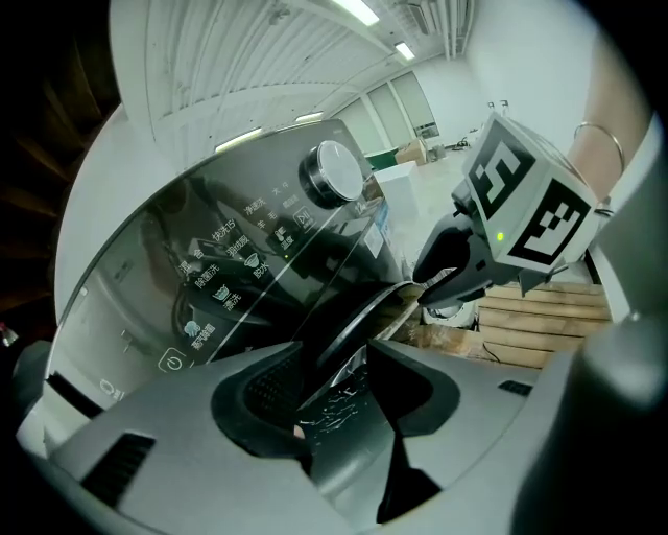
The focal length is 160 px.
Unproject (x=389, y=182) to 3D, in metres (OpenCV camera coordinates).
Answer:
(0.703, -1.058, 1.814)

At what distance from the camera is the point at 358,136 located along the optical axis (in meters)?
4.131

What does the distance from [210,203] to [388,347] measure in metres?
0.134

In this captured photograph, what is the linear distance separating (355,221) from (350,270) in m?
0.055

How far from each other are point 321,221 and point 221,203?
0.265ft

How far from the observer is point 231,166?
8.5 cm

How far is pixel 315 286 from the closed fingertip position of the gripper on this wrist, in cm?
4.7

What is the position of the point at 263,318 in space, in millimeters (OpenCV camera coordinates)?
(-48, 36, 99)

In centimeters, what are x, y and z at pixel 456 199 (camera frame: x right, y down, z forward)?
(11.7, -6.4, 12.3)

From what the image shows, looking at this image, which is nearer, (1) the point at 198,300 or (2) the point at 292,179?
(1) the point at 198,300

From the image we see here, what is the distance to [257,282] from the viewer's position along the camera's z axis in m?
0.097

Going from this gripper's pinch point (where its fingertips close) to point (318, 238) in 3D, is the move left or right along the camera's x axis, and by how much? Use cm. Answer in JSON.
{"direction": "left", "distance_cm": 2.2}

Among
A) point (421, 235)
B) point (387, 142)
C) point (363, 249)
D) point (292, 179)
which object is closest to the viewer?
point (292, 179)

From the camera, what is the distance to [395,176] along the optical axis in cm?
181.0

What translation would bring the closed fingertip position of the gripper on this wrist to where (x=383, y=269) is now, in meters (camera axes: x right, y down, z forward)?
(0.058, -0.048, 0.097)

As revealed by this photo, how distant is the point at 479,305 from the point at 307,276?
1.110 m

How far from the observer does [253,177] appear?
95 millimetres

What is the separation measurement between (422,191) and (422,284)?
2.466m

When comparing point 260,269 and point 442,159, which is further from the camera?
point 442,159

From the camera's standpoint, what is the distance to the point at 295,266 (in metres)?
0.118

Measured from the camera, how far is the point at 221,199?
0.081m

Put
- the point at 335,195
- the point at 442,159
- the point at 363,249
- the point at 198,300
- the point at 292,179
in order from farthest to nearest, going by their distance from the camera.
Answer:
the point at 442,159, the point at 363,249, the point at 335,195, the point at 292,179, the point at 198,300

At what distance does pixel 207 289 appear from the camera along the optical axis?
7.6 cm

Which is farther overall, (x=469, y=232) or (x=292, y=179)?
(x=469, y=232)

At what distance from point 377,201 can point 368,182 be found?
2.9cm

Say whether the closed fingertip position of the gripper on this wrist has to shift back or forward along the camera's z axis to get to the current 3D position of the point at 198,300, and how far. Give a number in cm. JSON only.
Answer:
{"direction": "back", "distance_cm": 3.8}

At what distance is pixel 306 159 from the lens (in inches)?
5.05
